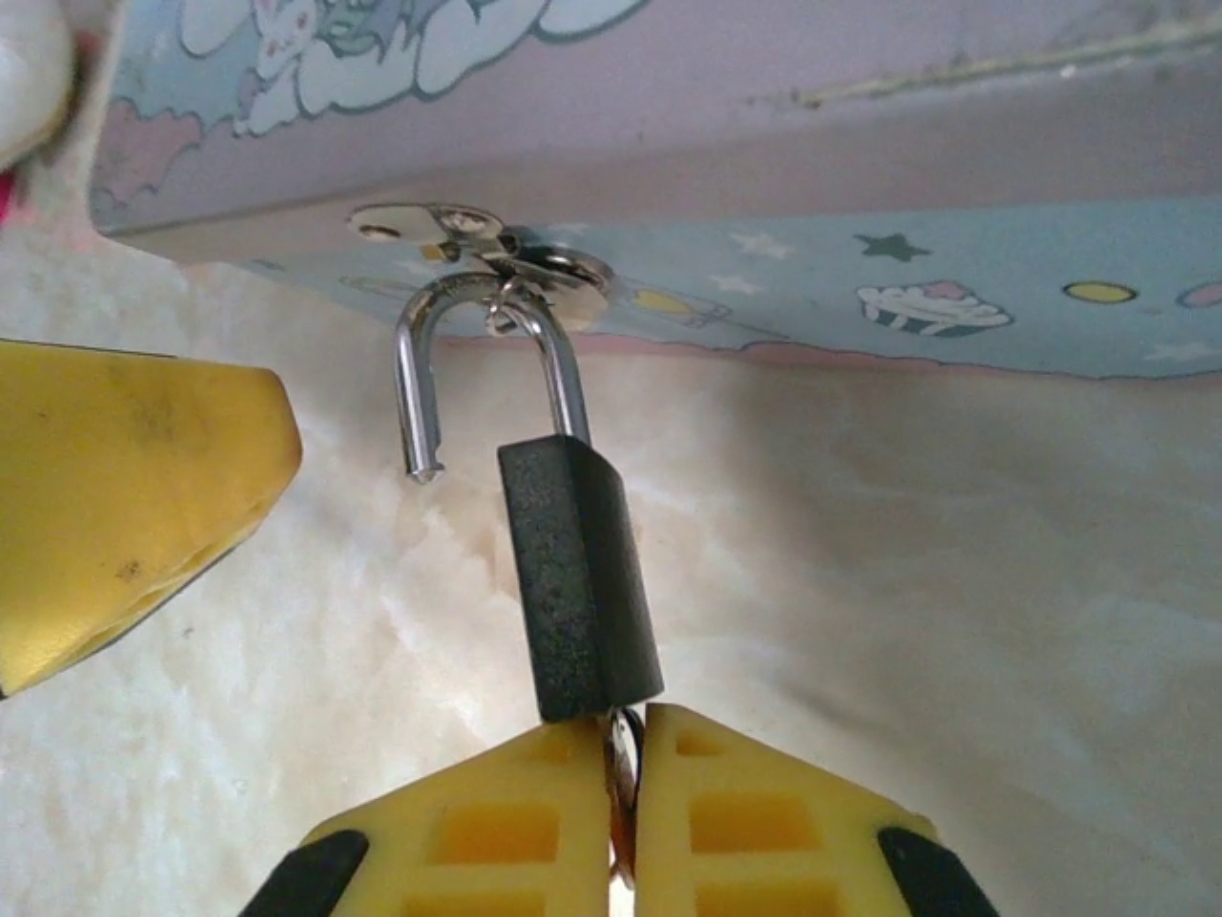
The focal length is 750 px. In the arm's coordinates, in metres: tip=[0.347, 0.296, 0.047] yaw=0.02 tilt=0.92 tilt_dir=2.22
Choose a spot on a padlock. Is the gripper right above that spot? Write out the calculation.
Padlock: pixel (596, 667)
Spot straight below the gripper: (749, 728)
Offset right in the picture ≈ 0.012 m (measured in the arm's xy plane; from this camera angle, the point appears left of the landing spot)
Offset up in the picture ≈ 0.011 m
Picture right, in the arm's axes = (cos(yaw), sin(yaw)) = (cos(0.02), sin(0.02)) = (1.000, 0.020)
Picture up, in the arm's axes = (-sin(yaw), cos(yaw)) = (-0.020, 1.000)
Move = offset right × picture right + offset up × picture up = 0.012 × (1.000, 0.020) + 0.011 × (-0.020, 1.000) = (0.012, 0.011) m
New position = tip + move = (0.347, 0.296) + (0.012, 0.011) = (0.359, 0.307) m
Distance to move = √(0.012² + 0.011²) = 0.016 m
Lined up (within 0.02 m)? 0.016 < 0.02, so yes
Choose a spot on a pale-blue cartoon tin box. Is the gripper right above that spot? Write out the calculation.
Pale-blue cartoon tin box: pixel (690, 132)
Spot straight below the gripper: (749, 728)
Offset right in the picture ≈ 0.035 m (measured in the arm's xy plane; from this camera angle, the point appears left of the landing spot)
Offset up in the picture ≈ 0.050 m
Picture right, in the arm's axes = (cos(yaw), sin(yaw)) = (cos(0.02), sin(0.02)) = (1.000, 0.020)
Picture up, in the arm's axes = (-sin(yaw), cos(yaw)) = (-0.020, 1.000)
Move = offset right × picture right + offset up × picture up = 0.035 × (1.000, 0.020) + 0.050 × (-0.020, 1.000) = (0.034, 0.051) m
New position = tip + move = (0.347, 0.296) + (0.034, 0.051) = (0.381, 0.347) m
Distance to move = √(0.034² + 0.051²) = 0.061 m
Lined up (within 0.02 m)? 0.061 ≥ 0.02, so no
